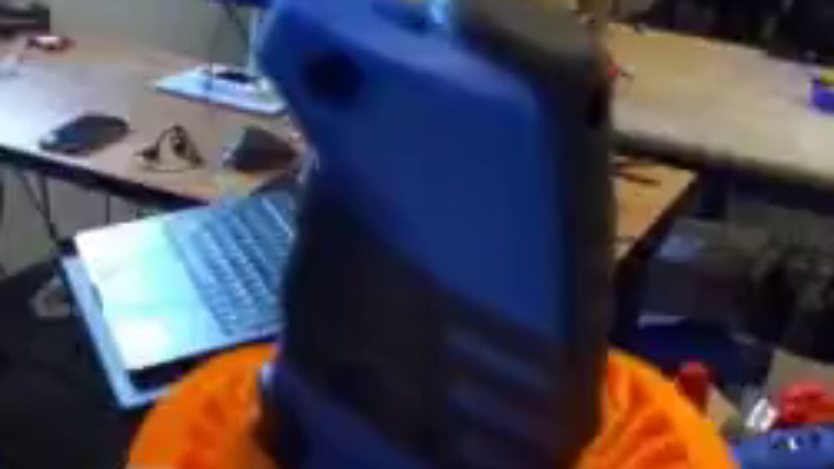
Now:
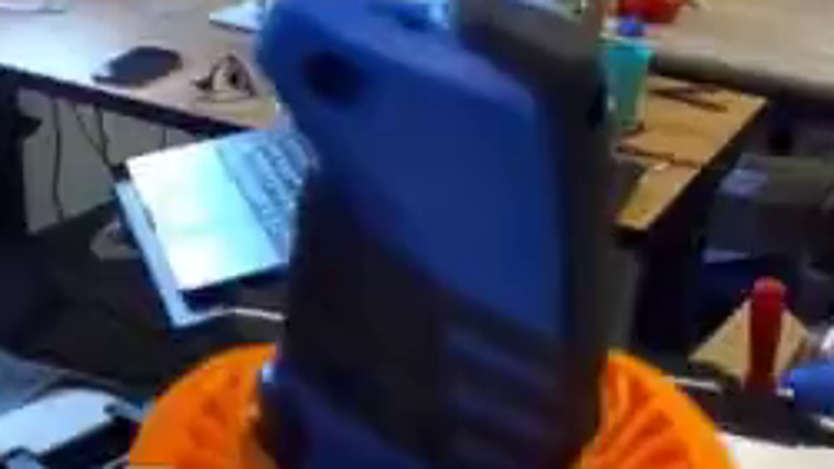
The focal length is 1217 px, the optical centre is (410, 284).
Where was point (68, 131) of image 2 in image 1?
[12, 197]
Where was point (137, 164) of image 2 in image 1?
[83, 240]
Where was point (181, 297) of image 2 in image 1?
[127, 377]
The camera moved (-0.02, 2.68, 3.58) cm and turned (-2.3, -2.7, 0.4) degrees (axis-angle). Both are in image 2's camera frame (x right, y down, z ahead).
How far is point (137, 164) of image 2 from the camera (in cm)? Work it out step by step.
In image 1: (83, 240)
Lens distortion: small
With the camera's turn undone = (83, 240) rotated by (2.3, 2.7, -0.4) degrees = (143, 194)
Disparity in y = 194 − 164 = 30 px
Pixels from centre = 194 − 284 = -90 px
Depth = (focal length × move down − pixels from centre × move ahead) ÷ disparity = (1217 × 2.68 − (-90) × 3.58) ÷ 30 = (3261.56 − (-322.2)) ÷ 30 = 3583.76 ÷ 30 = 119.5 cm
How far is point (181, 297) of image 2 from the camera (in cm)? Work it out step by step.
In image 1: (127, 377)
Lens distortion: small
With the camera's turn undone = (127, 377) rotated by (2.3, 2.7, -0.4) degrees = (188, 329)
Disparity in y = 329 − 297 = 32 px
Pixels from centre = 329 − 284 = 45 px
Depth = (focal length × move down − pixels from centre × move ahead) ÷ disparity = (1217 × 2.68 − 45 × 3.58) ÷ 32 = (3261.56 − 161.1) ÷ 32 = 3100.46 ÷ 32 = 96.9 cm
